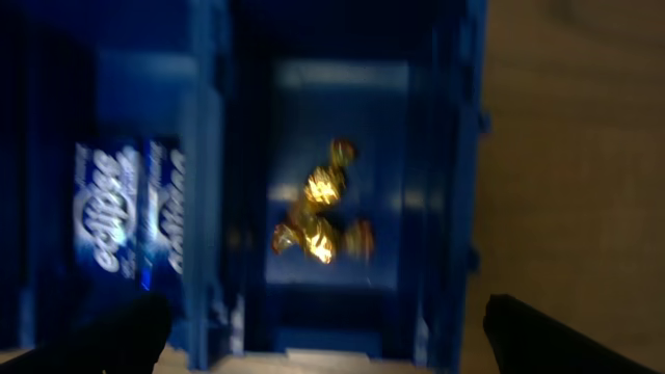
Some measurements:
Are the gripper fingertips closer than 20 centimeters to the blue tray @ (257,78)? Yes or no?
yes
